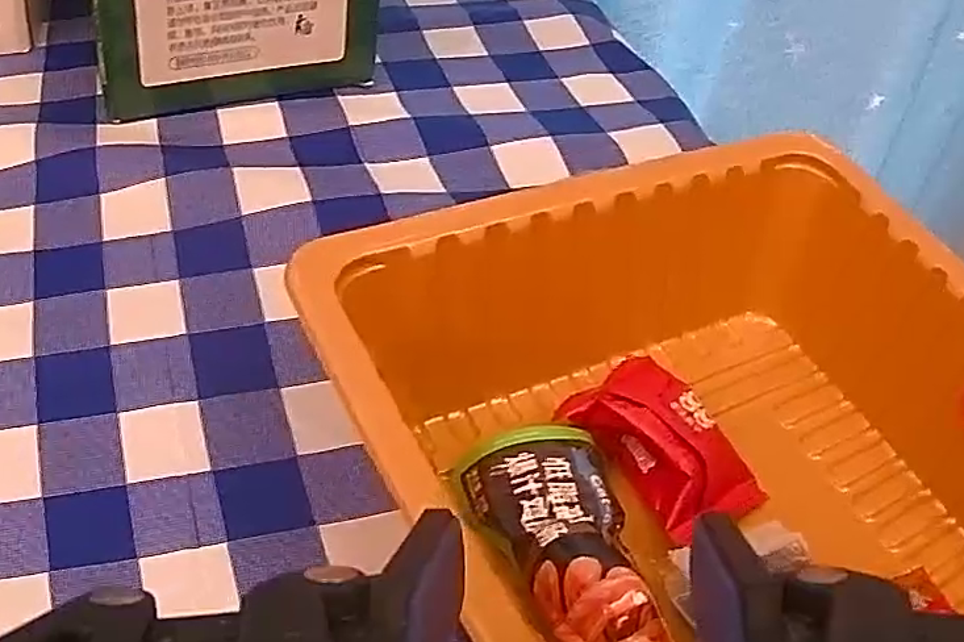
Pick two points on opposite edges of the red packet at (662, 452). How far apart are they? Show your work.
Physical size ≈ 3.2 cm
Edges: (631, 481), (707, 413)
Size in the image = √((707 − 631)² + (481 − 413)²) = 102 px
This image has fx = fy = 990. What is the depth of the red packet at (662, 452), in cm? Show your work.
Depth = focal length × physical size / size in the image = 990 × 3.2 / 102 = 31.1 cm
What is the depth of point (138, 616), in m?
0.086
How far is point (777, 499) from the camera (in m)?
0.320
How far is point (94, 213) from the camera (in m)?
0.349
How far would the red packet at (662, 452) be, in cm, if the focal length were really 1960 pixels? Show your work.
Depth = focal length × physical size / size in the image = 1960 × 3.2 / 102 = 61.5 cm
